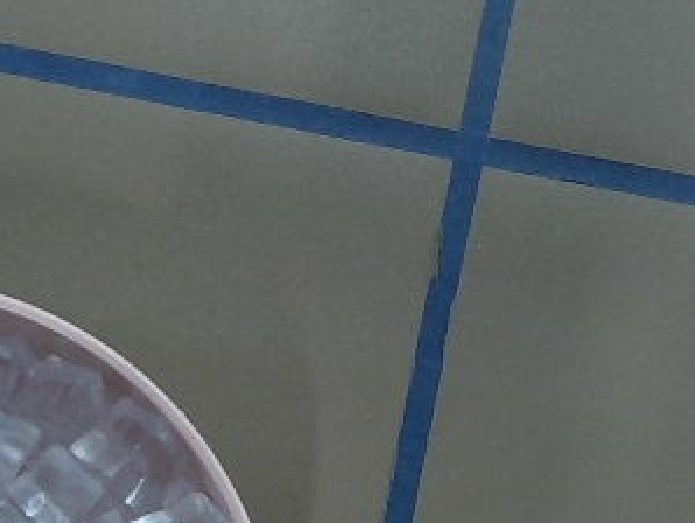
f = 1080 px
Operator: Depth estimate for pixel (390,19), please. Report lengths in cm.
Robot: approx. 37.1 centimeters
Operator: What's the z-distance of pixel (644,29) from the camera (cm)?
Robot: approx. 37.2 centimeters
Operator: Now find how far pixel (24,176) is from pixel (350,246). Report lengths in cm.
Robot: approx. 11.3 centimeters
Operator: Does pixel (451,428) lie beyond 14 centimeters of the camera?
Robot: yes
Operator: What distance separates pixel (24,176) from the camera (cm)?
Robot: approx. 36.5 centimeters
